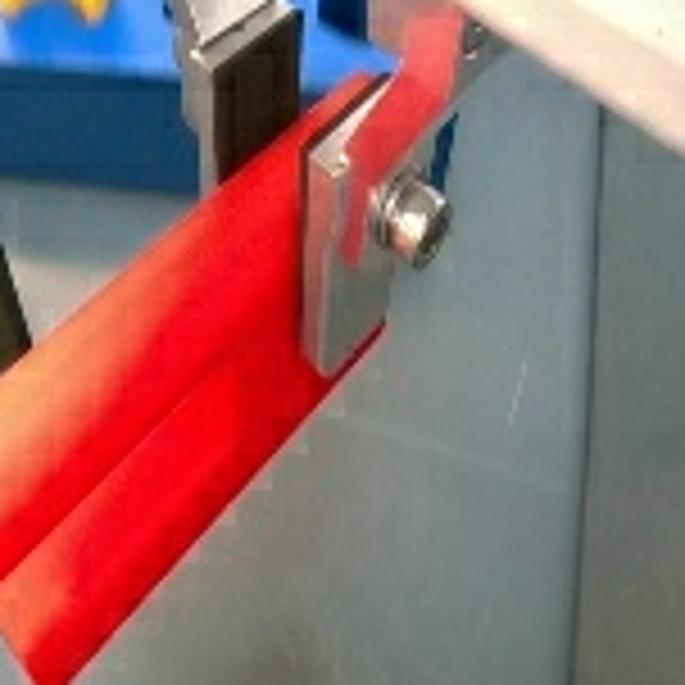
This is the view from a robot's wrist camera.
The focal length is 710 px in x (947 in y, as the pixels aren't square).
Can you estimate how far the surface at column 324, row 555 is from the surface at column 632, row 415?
11.7 centimetres

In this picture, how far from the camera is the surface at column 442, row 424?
28.2 centimetres

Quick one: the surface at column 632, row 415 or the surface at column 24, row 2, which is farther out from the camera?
The surface at column 24, row 2

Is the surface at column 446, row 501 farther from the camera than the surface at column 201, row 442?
Yes

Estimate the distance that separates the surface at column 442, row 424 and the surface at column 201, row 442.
16.4 centimetres

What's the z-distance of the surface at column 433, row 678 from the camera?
23.1 centimetres

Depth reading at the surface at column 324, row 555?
24.9 centimetres

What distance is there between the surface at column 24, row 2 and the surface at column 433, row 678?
27.5 centimetres

